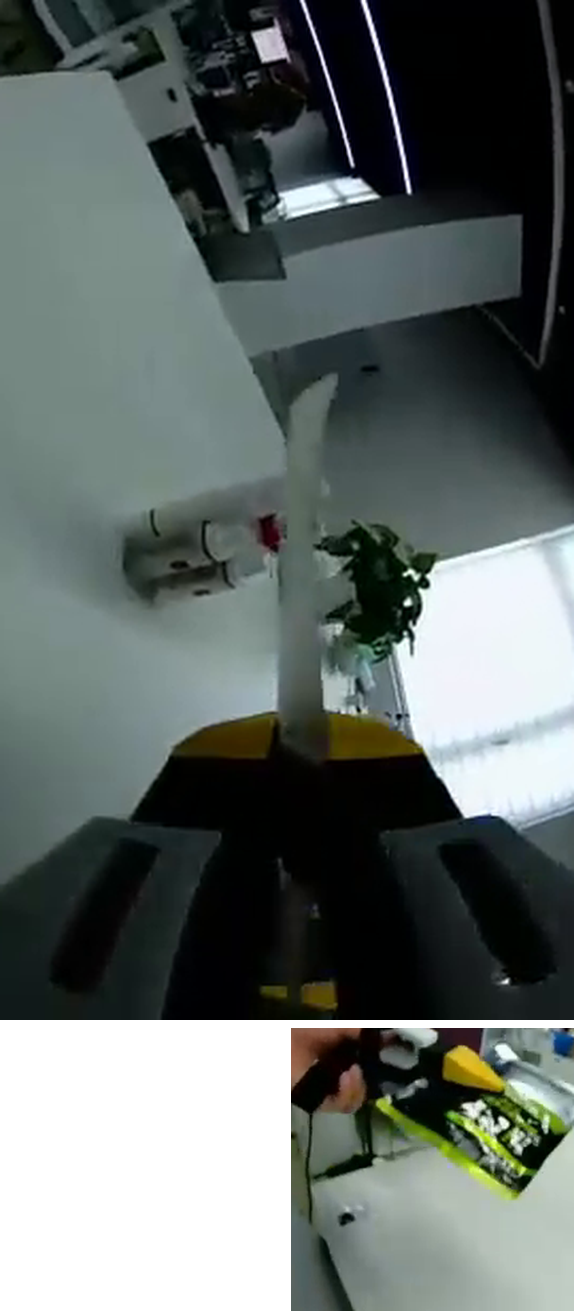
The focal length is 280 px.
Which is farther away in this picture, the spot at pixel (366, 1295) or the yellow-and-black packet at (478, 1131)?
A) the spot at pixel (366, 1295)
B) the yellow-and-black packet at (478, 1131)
A
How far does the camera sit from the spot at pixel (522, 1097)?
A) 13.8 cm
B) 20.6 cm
B
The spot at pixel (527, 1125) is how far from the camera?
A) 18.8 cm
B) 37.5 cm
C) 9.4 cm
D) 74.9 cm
A
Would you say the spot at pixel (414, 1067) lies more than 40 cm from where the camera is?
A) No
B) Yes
A
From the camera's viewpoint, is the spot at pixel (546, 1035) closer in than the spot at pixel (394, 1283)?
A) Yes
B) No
B
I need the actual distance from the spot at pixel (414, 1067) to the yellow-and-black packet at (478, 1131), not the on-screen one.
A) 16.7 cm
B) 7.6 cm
B
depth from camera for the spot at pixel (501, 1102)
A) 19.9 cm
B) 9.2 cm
A
